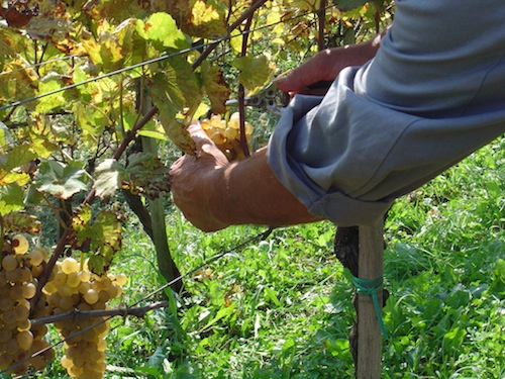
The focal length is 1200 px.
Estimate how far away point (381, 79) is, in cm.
130.5
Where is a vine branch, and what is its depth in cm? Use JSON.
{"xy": [99, 313], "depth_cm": 153.1}
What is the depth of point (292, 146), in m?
1.406
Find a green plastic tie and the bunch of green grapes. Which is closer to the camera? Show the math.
Green plastic tie: pixel (372, 292), depth ≈ 192.2 cm
Bunch of green grapes: pixel (227, 134), depth ≈ 173.1 cm
Compare the depths: 173.1 < 192.2
Closer: bunch of green grapes
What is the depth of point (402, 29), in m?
1.268
